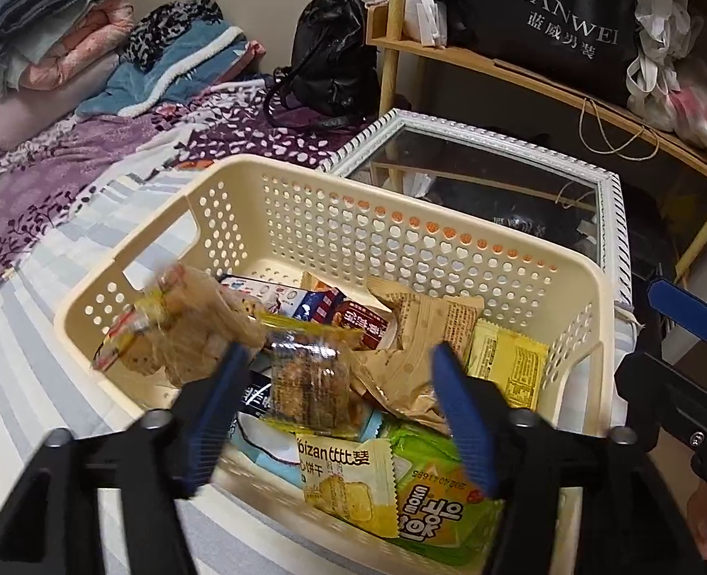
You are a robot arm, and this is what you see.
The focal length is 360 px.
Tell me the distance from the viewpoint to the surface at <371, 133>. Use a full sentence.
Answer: The distance between the camera and the surface at <371, 133> comes out to 0.522 meters.
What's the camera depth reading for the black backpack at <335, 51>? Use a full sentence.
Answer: The camera sees the black backpack at <335, 51> at a depth of 0.626 meters.
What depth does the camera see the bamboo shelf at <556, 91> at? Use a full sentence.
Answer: In camera coordinates, the bamboo shelf at <556, 91> has a depth of 0.440 meters.
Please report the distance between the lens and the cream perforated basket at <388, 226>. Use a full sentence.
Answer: Looking through the camera, the cream perforated basket at <388, 226> is about 0.239 meters away.
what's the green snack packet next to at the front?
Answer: It's right next to a pale yellow biscuit packet.
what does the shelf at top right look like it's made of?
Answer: wood or bamboo
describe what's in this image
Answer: A gripper's two blue-padded fingers reach over a cream plastic basket of packaged snacks sitting on a striped bed, with bedding, a black bag and a shelf behind.
